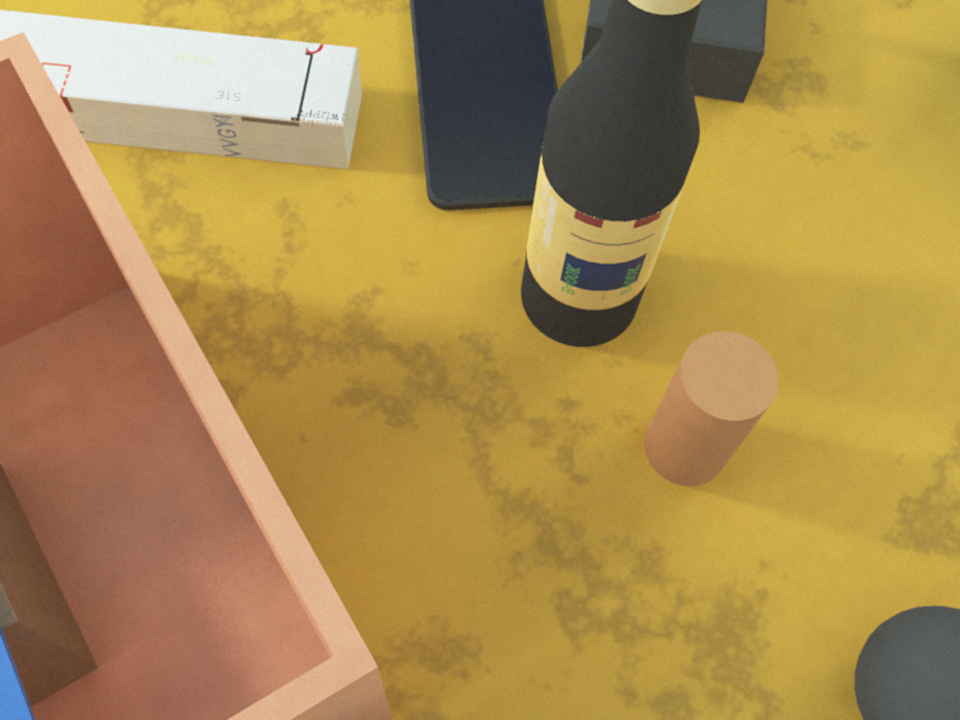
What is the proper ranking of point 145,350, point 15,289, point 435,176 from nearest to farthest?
point 15,289 < point 145,350 < point 435,176

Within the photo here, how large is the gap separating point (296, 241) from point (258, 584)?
7.00 inches

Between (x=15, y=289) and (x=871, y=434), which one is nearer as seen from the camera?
(x=15, y=289)

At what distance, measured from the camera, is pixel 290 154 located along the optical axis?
1.843ft

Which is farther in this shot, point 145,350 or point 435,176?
point 435,176

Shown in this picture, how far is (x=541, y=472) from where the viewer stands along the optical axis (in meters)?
0.502

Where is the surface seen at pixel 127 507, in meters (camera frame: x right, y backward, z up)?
(-0.159, -0.483, -0.067)

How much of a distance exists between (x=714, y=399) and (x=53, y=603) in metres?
0.280

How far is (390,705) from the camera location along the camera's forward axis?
0.455 metres

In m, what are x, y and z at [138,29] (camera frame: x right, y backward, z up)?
(-0.177, -0.555, 0.171)

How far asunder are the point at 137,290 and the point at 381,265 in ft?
0.698

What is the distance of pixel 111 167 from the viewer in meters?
0.564

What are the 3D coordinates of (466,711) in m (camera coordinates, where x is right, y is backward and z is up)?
(-0.006, -0.455, -0.149)

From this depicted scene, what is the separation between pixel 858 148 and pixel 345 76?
28.2cm

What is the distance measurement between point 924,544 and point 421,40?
0.370 meters

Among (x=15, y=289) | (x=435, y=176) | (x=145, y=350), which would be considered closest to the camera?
(x=15, y=289)

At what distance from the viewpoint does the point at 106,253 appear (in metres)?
0.500

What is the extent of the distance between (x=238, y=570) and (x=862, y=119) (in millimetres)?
412

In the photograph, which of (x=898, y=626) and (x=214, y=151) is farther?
(x=214, y=151)

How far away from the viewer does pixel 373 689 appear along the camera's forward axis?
324 millimetres

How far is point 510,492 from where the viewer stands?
497 millimetres

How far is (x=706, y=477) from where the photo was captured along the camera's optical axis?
0.493 metres

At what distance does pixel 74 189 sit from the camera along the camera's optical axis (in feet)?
1.486
